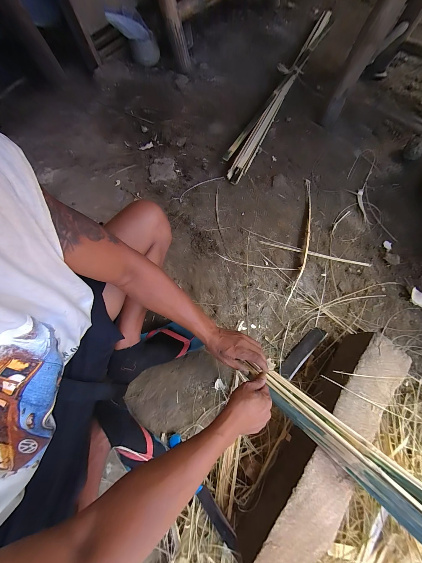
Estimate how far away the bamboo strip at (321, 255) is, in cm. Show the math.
Opposite edges: (258, 241), (370, 267)
Real size: about 40.5 cm
Size in pixels = sqrt((370 - 258)^2 + (267 - 241)^2) = 115 px
Focal length: about 200 px
Depth = focal length * real size / size in pixels = 200 * 40.5 / 115 = 70.4 cm
